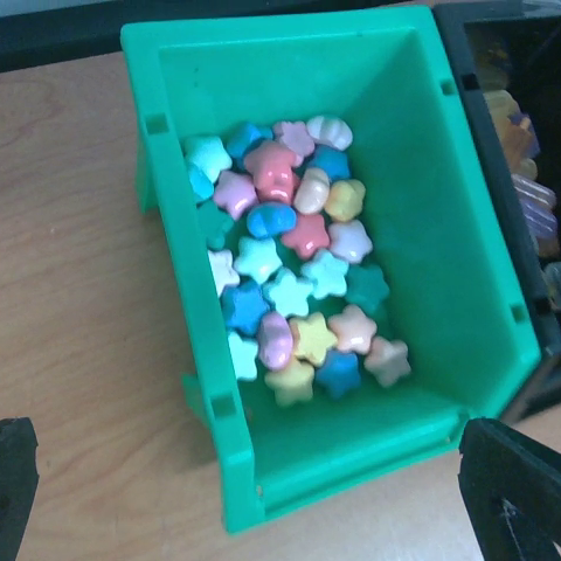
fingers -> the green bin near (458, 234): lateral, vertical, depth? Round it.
8cm to the right / 1cm up / 10cm forward
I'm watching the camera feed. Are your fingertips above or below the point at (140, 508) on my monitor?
above
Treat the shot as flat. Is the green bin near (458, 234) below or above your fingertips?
above
